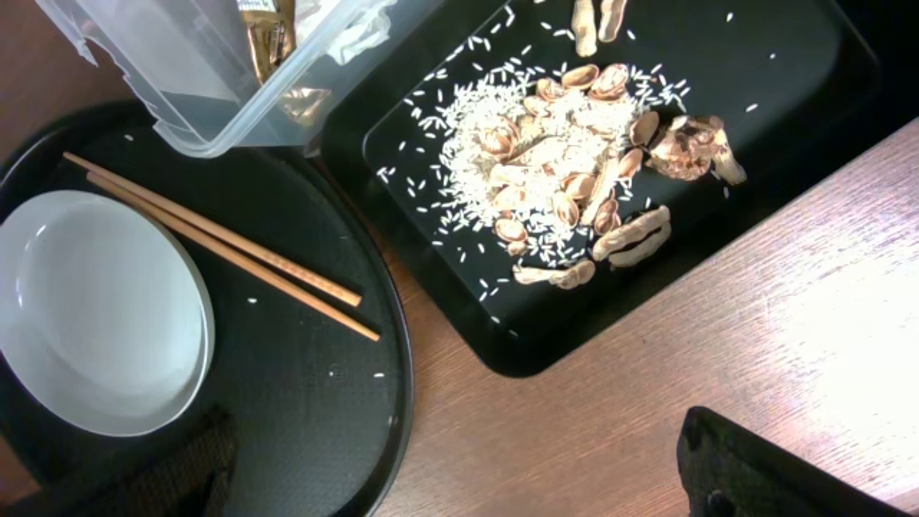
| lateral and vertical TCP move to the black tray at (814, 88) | Right by 19.1 centimetres, up by 5.1 centimetres. |
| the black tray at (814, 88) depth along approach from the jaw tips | 19.1 centimetres. |
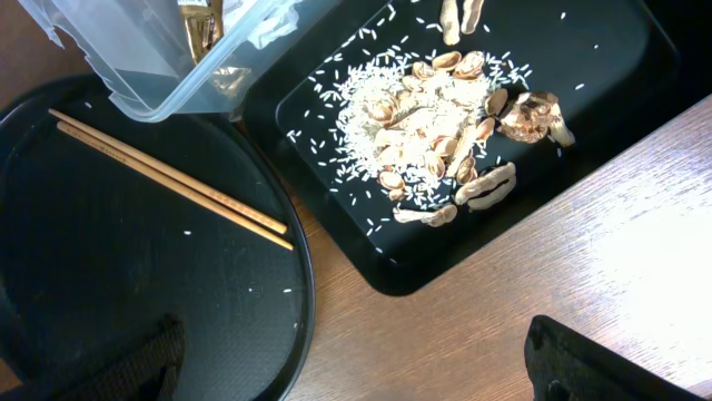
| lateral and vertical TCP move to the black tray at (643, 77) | Right by 19.8 centimetres, up by 4.6 centimetres. |
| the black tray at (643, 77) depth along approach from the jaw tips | 18.7 centimetres. |
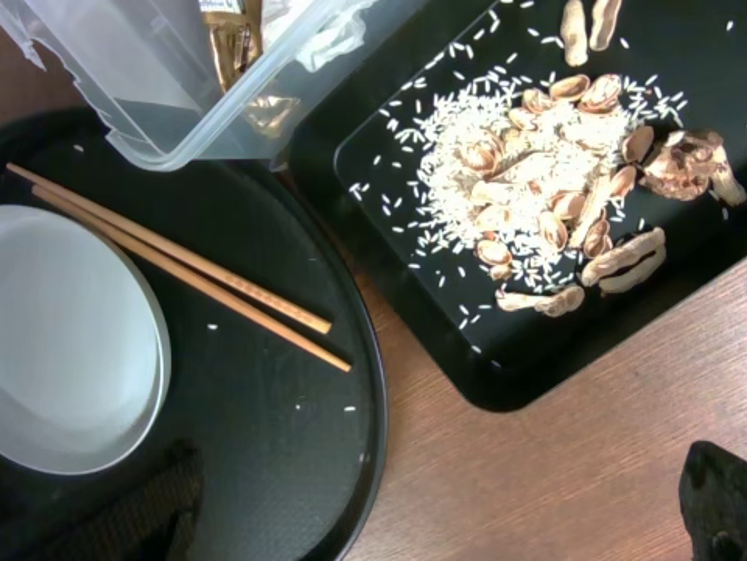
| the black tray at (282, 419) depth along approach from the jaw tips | 19.3 centimetres. |
